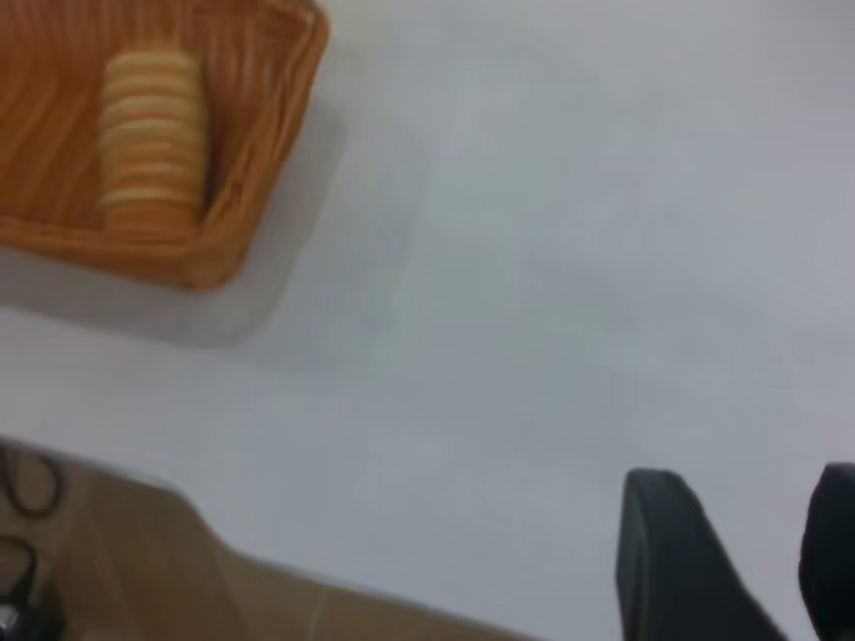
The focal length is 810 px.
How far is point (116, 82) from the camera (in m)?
0.485
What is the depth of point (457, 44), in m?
0.591
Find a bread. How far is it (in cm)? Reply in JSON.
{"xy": [152, 100], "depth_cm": 47.8}
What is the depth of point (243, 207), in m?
0.404
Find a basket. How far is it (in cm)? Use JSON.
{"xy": [259, 47], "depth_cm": 50.4}
